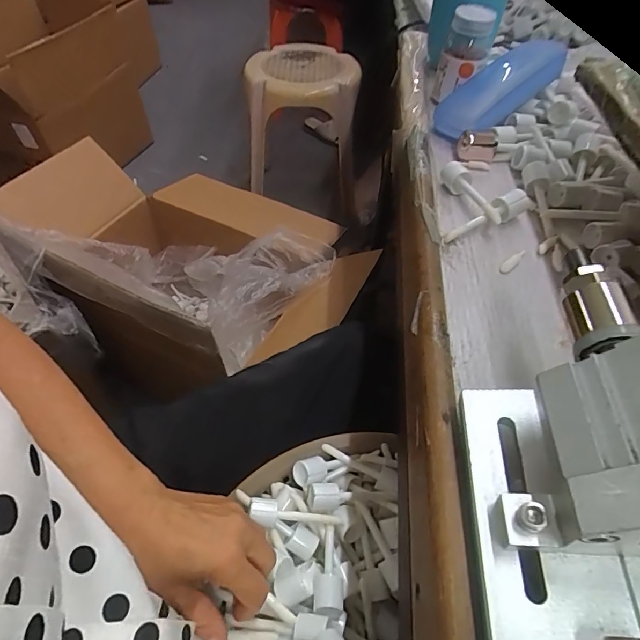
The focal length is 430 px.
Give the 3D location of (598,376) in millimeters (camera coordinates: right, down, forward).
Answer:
(109, 22, 167)

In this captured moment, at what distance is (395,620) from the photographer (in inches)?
12.88

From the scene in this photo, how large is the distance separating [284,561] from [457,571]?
16.9 cm

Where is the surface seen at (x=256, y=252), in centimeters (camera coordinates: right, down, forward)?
(-13.1, -13.9, 87.7)

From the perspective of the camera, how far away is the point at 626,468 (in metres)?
0.145

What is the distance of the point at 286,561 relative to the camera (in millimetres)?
314

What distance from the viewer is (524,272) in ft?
1.017

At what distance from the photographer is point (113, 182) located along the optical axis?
0.978 metres

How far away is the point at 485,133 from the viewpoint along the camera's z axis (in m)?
0.379

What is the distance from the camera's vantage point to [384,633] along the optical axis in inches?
12.65

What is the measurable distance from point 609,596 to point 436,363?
0.405 feet

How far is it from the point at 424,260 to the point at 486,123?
0.571ft

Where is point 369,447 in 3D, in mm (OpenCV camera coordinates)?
(45, 116, 387)

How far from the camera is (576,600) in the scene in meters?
0.165

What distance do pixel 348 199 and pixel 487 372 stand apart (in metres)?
1.297

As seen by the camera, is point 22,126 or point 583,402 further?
point 22,126

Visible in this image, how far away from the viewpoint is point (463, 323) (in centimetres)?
27.7

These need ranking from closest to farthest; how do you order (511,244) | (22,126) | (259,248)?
(511,244) < (259,248) < (22,126)

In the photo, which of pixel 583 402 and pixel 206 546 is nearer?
pixel 583 402

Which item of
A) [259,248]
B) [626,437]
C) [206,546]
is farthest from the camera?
[259,248]

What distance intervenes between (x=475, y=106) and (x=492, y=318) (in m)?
0.226

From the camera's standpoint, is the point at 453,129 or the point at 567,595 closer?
the point at 567,595

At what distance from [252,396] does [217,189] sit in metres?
0.898
